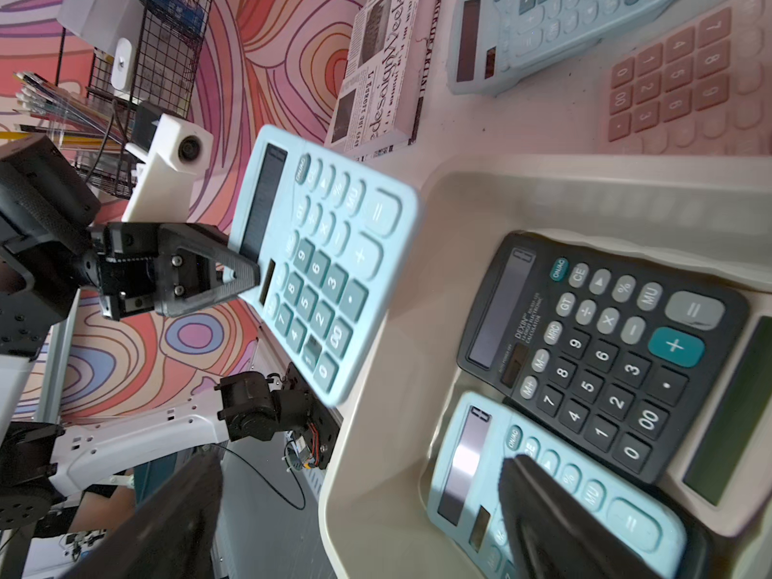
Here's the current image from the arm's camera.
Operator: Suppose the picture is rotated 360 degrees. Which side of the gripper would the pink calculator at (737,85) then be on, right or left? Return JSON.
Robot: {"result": "right"}
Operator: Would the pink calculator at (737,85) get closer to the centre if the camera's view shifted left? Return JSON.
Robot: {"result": "no"}
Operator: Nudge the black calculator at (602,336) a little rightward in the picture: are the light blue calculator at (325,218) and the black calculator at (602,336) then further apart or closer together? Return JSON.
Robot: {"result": "further apart"}
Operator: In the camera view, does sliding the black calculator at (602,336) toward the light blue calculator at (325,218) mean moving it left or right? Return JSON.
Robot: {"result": "left"}
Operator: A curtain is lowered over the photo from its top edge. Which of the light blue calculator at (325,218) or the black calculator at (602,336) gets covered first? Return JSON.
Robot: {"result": "the light blue calculator"}
